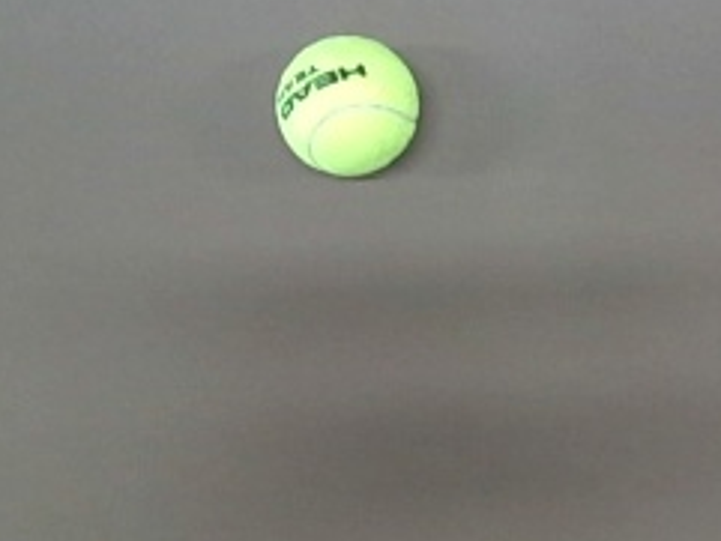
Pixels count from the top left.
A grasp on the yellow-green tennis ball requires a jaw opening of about 7 centimeters.
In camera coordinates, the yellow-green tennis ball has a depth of 52 centimeters.
